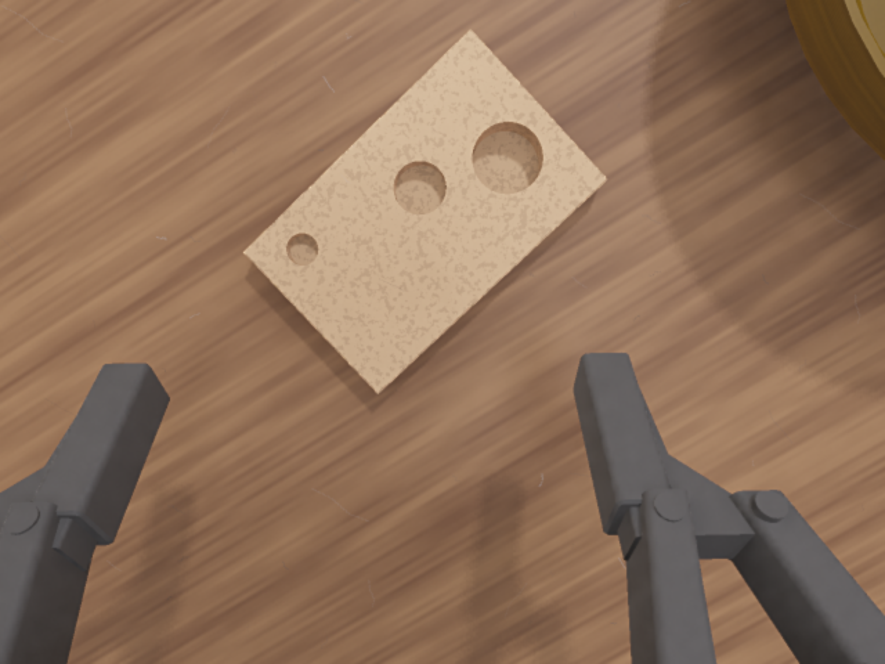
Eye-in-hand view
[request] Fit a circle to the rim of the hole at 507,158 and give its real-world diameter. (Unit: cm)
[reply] 1.9
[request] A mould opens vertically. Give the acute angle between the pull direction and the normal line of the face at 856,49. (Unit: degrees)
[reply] 88
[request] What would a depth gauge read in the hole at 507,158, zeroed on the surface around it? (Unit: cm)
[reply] 0.9
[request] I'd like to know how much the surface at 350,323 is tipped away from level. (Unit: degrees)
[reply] 0
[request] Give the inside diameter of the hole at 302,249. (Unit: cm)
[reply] 0.9
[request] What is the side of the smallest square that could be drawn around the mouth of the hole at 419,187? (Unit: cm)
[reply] 1.4
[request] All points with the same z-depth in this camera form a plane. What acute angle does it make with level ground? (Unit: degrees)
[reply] 5
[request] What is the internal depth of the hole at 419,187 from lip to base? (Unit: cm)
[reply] 0.6
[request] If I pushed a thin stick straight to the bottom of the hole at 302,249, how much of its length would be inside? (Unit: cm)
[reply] 0.4
